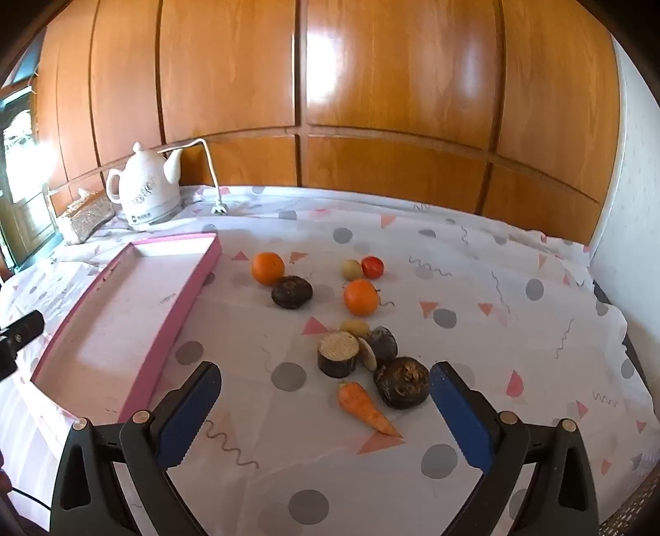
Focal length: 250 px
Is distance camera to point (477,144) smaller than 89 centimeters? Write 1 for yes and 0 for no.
1
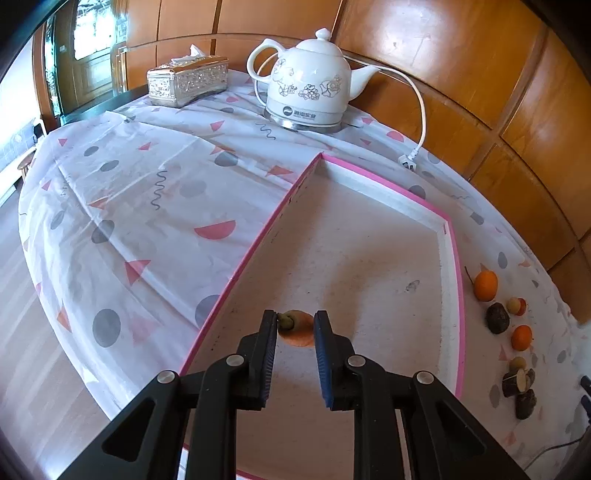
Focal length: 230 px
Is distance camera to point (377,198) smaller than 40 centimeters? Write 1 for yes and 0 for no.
1
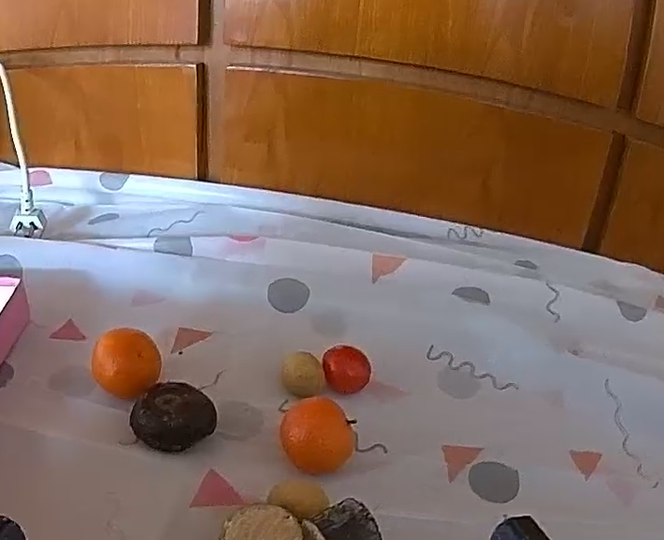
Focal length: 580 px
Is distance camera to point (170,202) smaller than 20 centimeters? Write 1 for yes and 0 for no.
0
